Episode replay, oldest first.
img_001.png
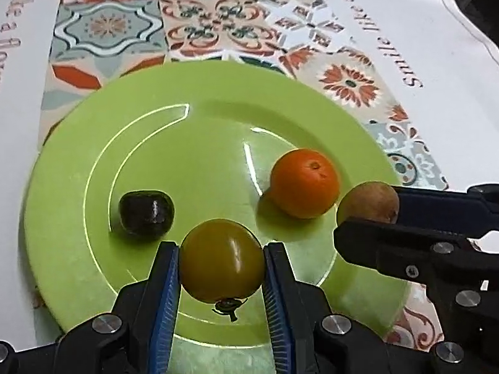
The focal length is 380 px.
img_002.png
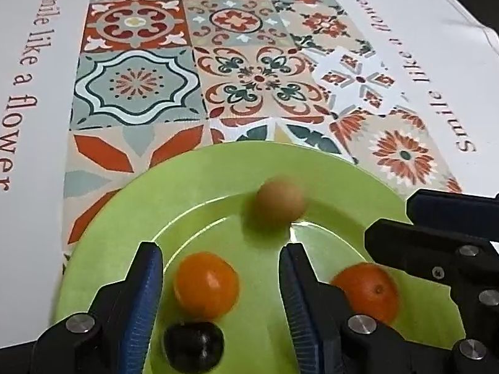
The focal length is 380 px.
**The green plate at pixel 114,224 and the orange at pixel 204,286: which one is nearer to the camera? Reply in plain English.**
The orange is closer to the camera.

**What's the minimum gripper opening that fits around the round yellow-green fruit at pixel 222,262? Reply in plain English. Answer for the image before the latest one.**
Best guess: 2.7cm.

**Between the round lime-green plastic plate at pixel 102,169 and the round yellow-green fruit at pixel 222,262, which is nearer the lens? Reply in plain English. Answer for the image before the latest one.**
The round yellow-green fruit is closer.

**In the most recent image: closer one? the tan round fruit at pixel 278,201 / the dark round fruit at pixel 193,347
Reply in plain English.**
The dark round fruit sits closer.

